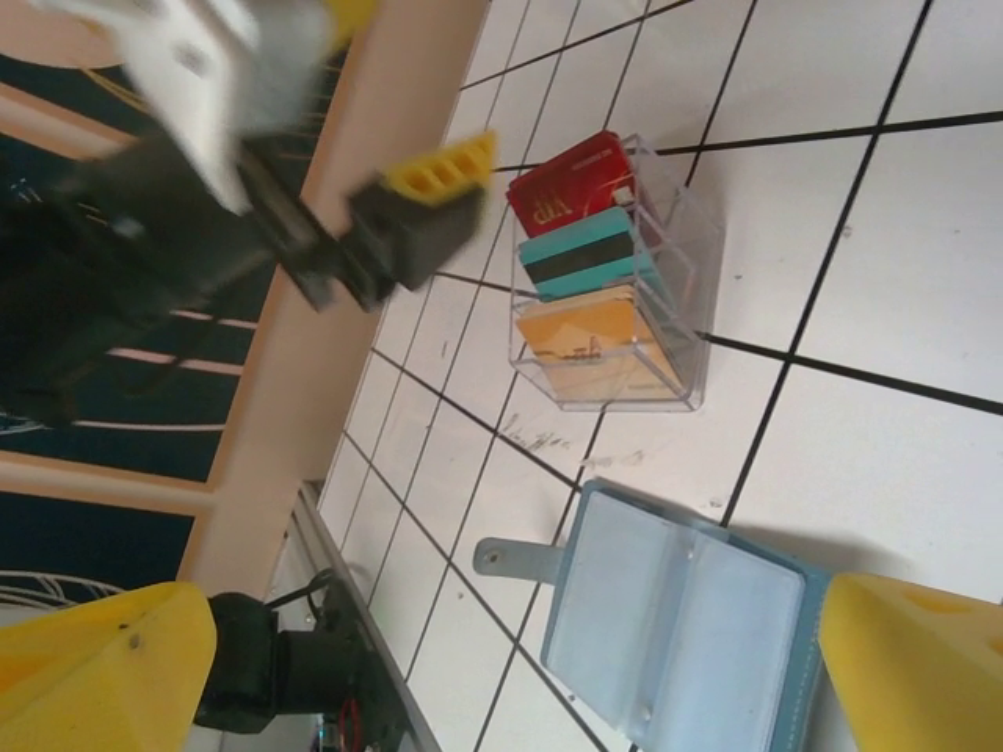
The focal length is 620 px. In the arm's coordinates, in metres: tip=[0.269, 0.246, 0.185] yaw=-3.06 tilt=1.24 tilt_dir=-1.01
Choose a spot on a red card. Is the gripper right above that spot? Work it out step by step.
Red card: at (586, 180)
Going straight down, the gripper lands at: (994, 671)
Gap right in the image ≈ -0.067 m
Gap up in the image ≈ 0.222 m
Image right, in the arm's axes = (cos(yaw), sin(yaw)) = (cos(-3.06), sin(-3.06)) = (-0.997, -0.082)
Image up, in the arm's axes = (-sin(yaw), cos(yaw)) = (0.082, -0.997)
Move = gap right × image right + gap up × image up = -0.067 × (-0.997, -0.082) + 0.222 × (0.082, -0.997) = (0.085, -0.216) m
Target = tip + move = (0.269, 0.246) + (0.085, -0.216) = (0.354, 0.030) m
Distance to move = √(0.085² + (-0.216)²) = 0.232 m
Lined up (within 0.02 m)? 0.232 ≥ 0.02, so no
